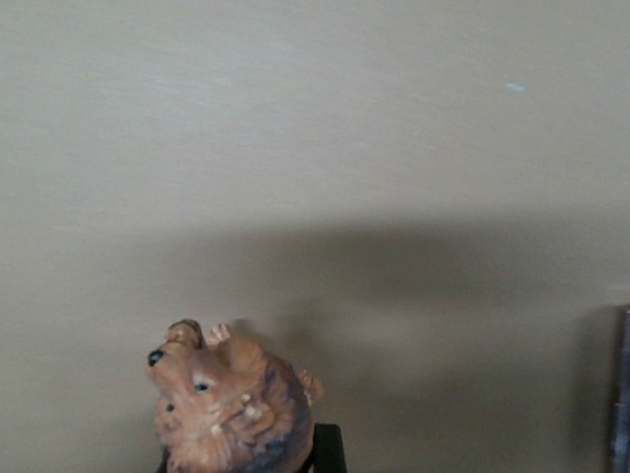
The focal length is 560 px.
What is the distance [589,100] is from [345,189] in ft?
0.28

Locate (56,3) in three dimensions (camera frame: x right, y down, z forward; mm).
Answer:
(-84, -76, 176)

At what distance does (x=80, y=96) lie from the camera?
7.09 inches

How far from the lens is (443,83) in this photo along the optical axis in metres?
0.18

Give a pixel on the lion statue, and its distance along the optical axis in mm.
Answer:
[233,419], 114 mm

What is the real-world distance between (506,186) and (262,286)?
89 mm

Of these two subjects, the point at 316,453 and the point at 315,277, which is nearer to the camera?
the point at 316,453

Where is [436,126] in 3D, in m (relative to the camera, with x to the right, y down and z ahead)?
(0.040, -0.036, 0.185)

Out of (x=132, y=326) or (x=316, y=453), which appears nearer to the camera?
(x=316, y=453)

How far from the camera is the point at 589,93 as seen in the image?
185 mm

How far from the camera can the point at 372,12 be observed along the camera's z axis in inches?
7.08

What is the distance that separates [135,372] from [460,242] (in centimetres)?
12.2

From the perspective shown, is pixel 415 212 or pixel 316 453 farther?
pixel 415 212

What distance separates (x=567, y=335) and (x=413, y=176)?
0.08 meters

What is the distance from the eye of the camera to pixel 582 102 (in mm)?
185

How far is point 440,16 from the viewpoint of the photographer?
0.18 metres

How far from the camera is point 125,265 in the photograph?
7.37 inches

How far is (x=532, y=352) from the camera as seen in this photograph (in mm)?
195
